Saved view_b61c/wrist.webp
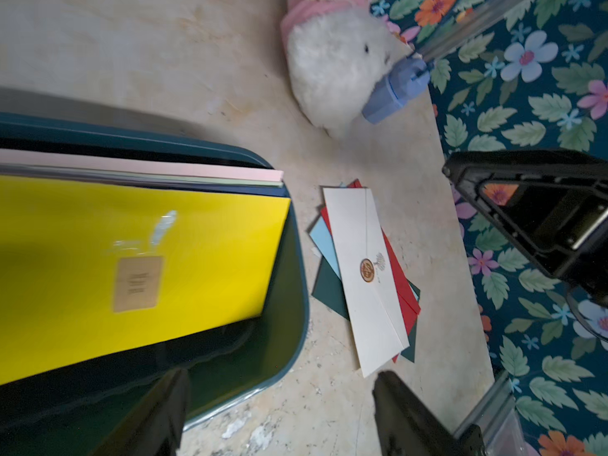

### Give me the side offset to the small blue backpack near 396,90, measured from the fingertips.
Something like 16.7 cm right.

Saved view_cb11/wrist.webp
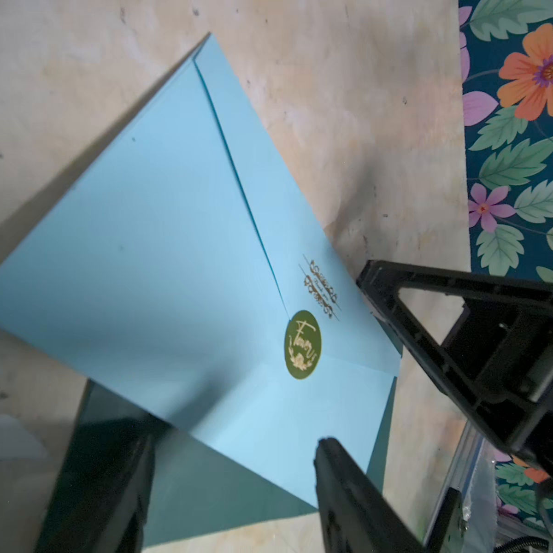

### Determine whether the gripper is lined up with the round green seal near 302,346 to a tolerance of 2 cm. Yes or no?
no

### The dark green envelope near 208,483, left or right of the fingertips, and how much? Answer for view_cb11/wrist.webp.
Probably 1.1 cm left.

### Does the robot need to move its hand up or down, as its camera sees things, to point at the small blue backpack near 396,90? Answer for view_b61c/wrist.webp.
Shift up.

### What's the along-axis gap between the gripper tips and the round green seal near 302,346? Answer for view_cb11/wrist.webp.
Estimated 5.6 cm.

